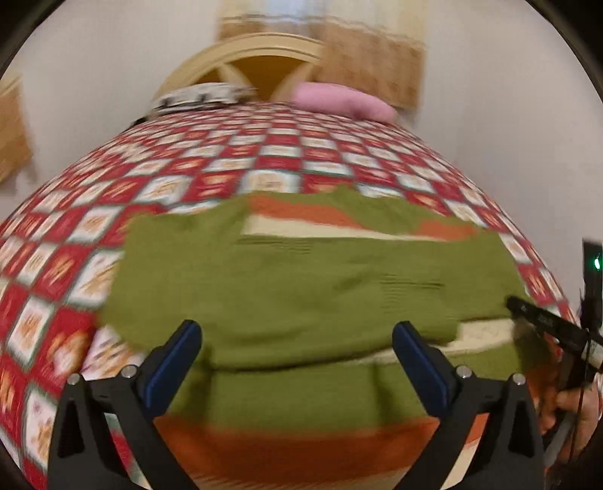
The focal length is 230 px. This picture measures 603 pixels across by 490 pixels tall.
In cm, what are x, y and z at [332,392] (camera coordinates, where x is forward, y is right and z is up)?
(12.7, 2.4, -8.5)

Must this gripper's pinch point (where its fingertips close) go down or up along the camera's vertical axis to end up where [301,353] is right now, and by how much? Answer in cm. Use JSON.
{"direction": "down", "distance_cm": 2.8}

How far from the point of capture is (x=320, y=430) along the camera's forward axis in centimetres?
10.9

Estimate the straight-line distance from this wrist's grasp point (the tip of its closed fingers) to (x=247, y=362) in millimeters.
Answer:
45

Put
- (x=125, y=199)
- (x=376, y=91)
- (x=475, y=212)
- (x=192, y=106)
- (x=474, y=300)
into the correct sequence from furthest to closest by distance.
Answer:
(x=376, y=91)
(x=192, y=106)
(x=475, y=212)
(x=125, y=199)
(x=474, y=300)

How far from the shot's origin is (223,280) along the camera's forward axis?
0.565ft

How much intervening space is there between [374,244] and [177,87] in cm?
186.3

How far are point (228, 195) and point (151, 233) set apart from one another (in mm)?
136

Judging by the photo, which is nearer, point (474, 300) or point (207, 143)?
point (474, 300)

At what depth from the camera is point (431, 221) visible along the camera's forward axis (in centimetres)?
31.1

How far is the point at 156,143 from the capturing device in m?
0.572

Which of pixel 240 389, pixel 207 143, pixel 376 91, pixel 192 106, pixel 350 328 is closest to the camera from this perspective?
pixel 240 389

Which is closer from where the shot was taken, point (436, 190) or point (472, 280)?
point (472, 280)

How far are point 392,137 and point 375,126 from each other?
18.5cm

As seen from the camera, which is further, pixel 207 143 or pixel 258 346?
pixel 207 143

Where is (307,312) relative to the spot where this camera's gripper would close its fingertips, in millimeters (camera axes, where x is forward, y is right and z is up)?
(29, 9, -4)

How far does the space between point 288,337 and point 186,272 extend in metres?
0.102

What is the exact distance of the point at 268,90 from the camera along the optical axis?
1305 millimetres

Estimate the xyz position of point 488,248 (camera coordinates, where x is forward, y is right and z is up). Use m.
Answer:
(0.254, 0.290, 0.014)

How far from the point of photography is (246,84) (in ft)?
4.152

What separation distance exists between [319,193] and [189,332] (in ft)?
0.932

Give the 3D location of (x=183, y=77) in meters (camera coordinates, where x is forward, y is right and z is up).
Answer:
(1.172, -0.819, 1.333)

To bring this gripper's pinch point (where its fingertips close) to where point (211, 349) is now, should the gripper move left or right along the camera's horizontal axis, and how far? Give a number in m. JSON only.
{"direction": "left", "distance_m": 0.054}

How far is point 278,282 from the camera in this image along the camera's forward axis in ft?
0.580

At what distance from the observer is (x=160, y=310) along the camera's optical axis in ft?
0.496

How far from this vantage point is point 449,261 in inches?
9.13

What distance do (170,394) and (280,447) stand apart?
3.06 inches
